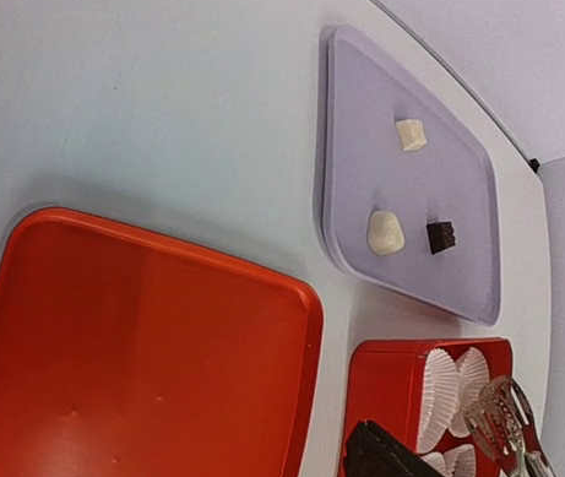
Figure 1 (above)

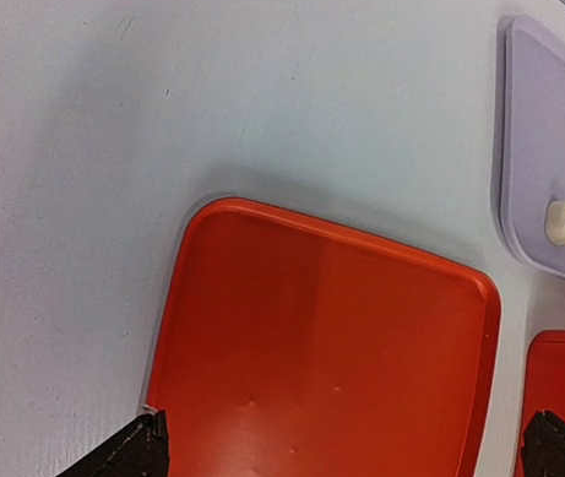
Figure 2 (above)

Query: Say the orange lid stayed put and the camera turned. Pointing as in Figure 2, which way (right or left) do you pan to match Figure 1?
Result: Right.
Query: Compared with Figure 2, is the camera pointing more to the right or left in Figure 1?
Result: Right.
